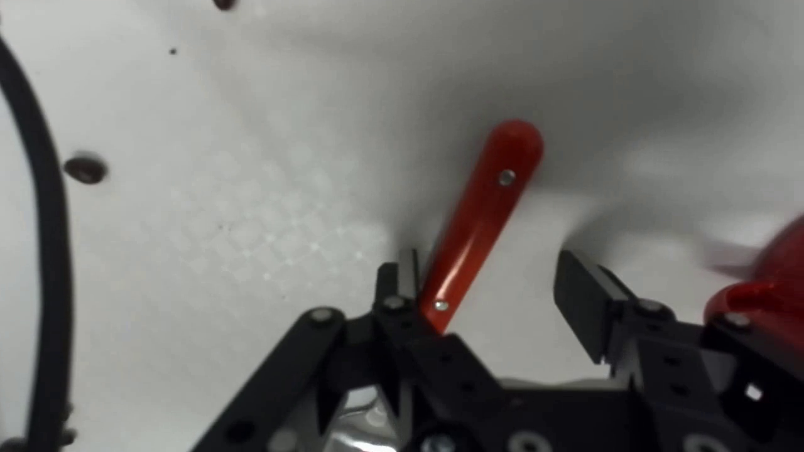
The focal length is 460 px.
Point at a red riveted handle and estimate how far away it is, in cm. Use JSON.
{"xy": [509, 159], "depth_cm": 14.1}
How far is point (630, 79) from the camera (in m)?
0.14
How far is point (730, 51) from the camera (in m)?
0.14
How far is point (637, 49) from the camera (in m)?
0.14
